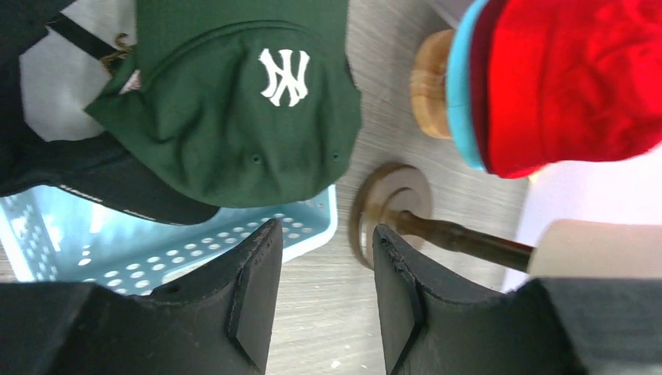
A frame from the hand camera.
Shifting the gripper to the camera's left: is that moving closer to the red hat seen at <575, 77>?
No.
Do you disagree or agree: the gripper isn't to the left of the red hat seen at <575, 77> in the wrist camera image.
Disagree.
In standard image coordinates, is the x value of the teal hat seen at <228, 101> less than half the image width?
Yes.
